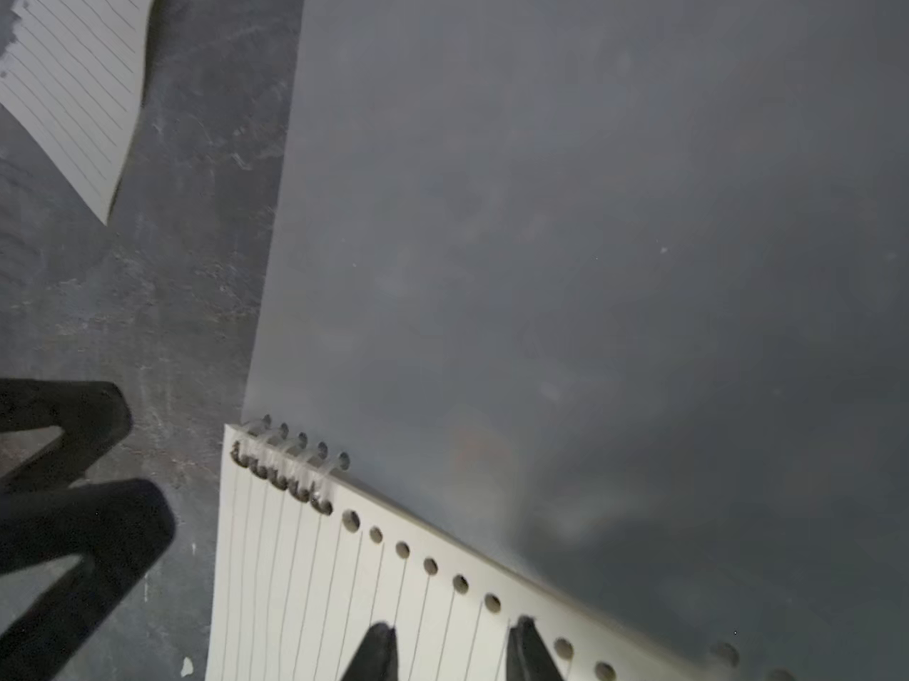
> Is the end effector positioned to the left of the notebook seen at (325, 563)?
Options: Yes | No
No
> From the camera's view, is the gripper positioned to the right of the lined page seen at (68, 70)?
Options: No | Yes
Yes
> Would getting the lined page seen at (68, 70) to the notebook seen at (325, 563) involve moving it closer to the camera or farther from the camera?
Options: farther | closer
closer
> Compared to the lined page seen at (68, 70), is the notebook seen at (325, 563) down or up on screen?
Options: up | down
down
